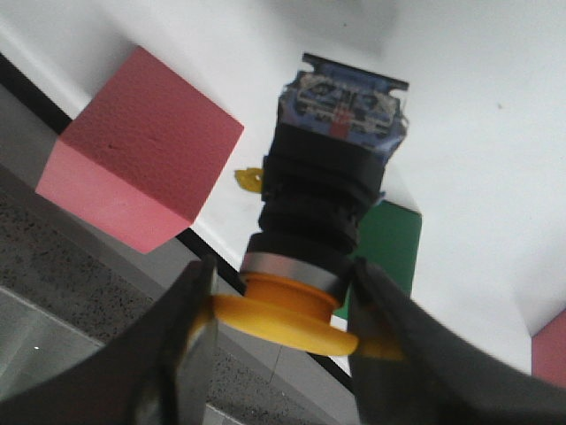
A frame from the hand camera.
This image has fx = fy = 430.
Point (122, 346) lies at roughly 7.6 cm from the camera.
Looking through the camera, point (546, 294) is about 23.8 cm away.
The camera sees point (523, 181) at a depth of 18.1 cm.
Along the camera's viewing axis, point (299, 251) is 10.7 cm out.
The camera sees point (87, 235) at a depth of 26.0 cm.
